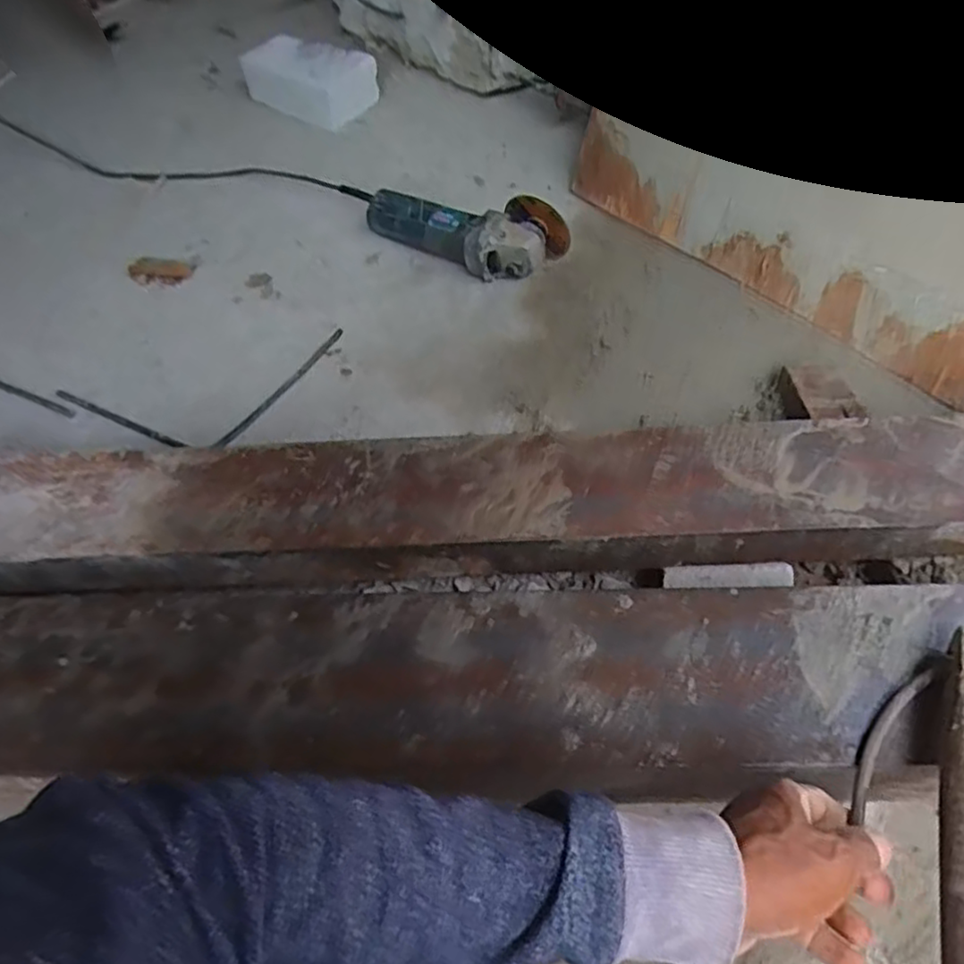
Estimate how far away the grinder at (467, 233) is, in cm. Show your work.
Opposite edges: (370, 229), (571, 236)
True size ≈ 26.7 cm
Size in pixels = √((571 − 370)² + (236 − 229)²) = 201 px
Focal length ≈ 690 px
Depth = focal length × true size / size in pixels = 690 × 26.7 / 201 = 91.7 cm
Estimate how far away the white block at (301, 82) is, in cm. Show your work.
Opposite edges: (240, 65), (379, 96)
True size ≈ 24.1 cm
Size in pixels = √((379 − 240)² + (96 − 65)²) = 142 px
Depth = focal length × true size / size in pixels = 690 × 24.1 / 142 = 117.1 cm
